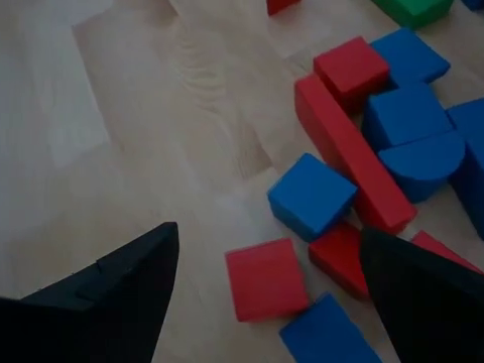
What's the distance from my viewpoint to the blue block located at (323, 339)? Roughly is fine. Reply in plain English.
Along the camera's viewing axis, the blue block located at (323, 339) is 5in out.

